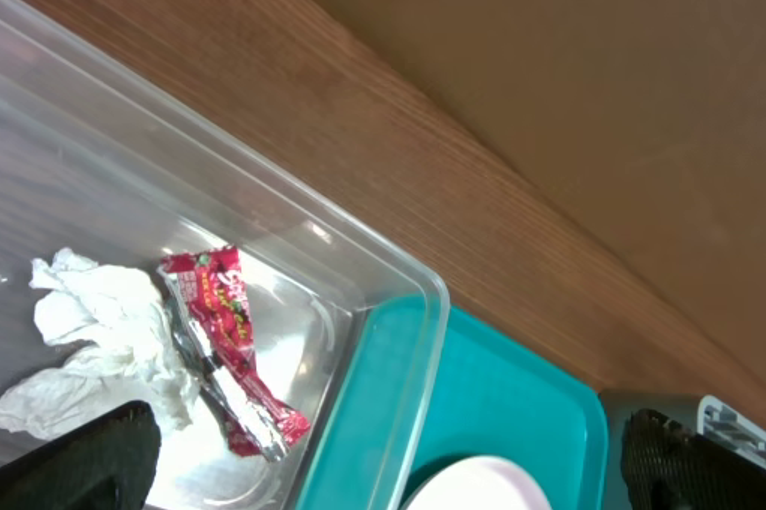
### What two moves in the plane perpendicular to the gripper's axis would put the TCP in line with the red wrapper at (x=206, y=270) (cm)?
To center the red wrapper at (x=206, y=270) on the tool axis, the gripper moves 11.3 cm left and 6.5 cm down.

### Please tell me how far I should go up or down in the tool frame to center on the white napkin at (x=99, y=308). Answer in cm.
The TCP, moving up or down in the end effector's frame to center on the white napkin at (x=99, y=308), needs to go 7.2 cm down.

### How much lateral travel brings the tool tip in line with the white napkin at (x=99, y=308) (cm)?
Best guess: 16.2 cm left.

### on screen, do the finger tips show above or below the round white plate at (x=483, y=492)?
In the photo, the finger tips are above the round white plate at (x=483, y=492).

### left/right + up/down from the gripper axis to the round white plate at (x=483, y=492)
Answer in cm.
It's 7.6 cm right and 28.2 cm down in the gripper's frame.

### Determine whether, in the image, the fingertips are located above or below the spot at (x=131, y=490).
In the image, the fingertips are above the spot at (x=131, y=490).

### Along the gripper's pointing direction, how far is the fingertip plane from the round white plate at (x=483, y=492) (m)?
0.205 m from the fingertips.

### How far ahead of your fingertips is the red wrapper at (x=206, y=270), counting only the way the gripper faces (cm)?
Close to 19.0 cm.

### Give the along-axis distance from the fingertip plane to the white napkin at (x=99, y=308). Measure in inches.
Roughly 6.2 in ahead of the tips.

